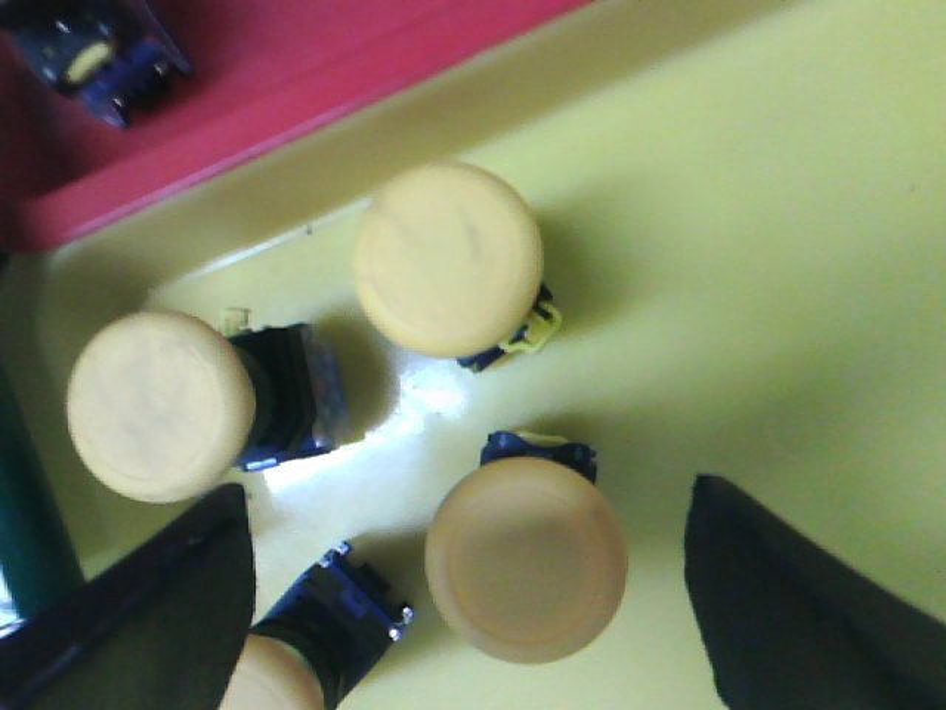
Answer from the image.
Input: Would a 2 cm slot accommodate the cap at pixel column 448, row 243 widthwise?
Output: no
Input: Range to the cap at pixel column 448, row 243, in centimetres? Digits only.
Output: 14.5
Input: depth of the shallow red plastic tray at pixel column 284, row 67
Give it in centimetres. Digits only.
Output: 22.7
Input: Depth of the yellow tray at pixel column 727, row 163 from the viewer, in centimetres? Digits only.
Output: 21.2
